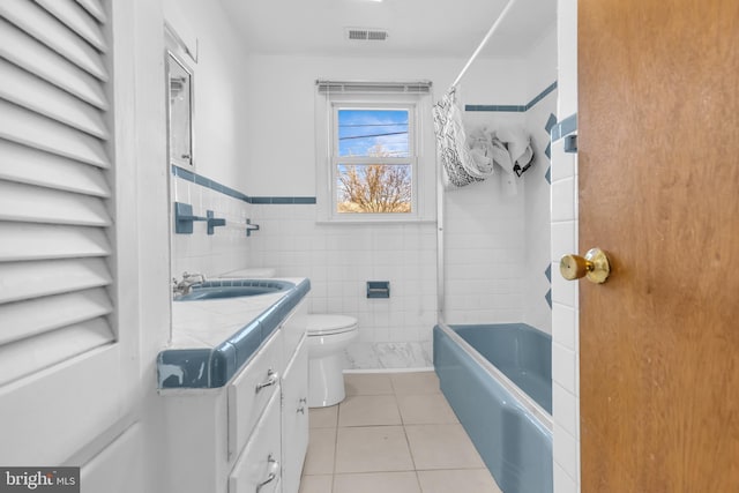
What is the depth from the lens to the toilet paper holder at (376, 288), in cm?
274.6
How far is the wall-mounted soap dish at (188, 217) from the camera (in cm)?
152.1
